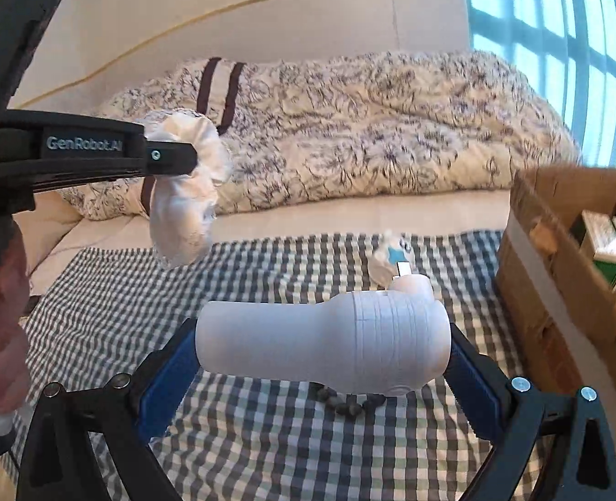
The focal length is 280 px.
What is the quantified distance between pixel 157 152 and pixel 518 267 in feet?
0.983

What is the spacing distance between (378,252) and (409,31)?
111.4cm

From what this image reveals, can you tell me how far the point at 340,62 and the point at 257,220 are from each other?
0.588 m

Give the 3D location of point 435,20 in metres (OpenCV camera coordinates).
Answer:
(0.521, -0.962, 0.797)

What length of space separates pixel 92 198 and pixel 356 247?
2.629 ft

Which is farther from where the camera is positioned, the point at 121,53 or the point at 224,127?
the point at 121,53

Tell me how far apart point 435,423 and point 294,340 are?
18.9 cm

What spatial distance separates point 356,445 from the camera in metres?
0.196

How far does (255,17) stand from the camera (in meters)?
0.902

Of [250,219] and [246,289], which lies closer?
[246,289]

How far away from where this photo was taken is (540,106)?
43.4cm

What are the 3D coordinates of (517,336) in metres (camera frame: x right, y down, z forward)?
(0.216, 0.091, 0.224)

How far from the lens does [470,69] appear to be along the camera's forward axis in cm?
53.3

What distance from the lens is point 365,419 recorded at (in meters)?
0.213

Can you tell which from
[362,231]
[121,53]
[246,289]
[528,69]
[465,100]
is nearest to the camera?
[246,289]

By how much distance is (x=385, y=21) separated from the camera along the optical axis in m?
0.850

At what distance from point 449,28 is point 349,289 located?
1214mm

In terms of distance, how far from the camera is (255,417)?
231 millimetres

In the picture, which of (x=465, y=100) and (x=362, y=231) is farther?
(x=465, y=100)

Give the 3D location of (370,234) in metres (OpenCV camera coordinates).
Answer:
(0.090, -0.022, 0.399)

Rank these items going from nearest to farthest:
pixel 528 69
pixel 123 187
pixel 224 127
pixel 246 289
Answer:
pixel 246 289 < pixel 123 187 < pixel 224 127 < pixel 528 69

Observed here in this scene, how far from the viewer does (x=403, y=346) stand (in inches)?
3.43

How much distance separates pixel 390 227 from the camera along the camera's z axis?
1.388 feet
